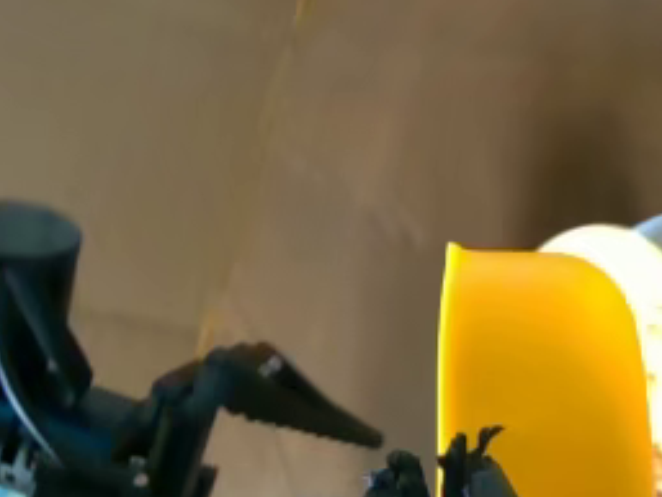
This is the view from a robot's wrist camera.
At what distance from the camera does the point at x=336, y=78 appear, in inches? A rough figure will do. The depth is 33 in.
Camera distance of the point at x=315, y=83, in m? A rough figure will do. The camera is 0.91 m from the point at x=315, y=83.
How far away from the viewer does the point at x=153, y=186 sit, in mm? Maybe 1030 mm.
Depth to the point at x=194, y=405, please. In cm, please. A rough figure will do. 37 cm from the camera.
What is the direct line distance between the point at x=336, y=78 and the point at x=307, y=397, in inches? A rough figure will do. 20 in or so.
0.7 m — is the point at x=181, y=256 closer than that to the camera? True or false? False
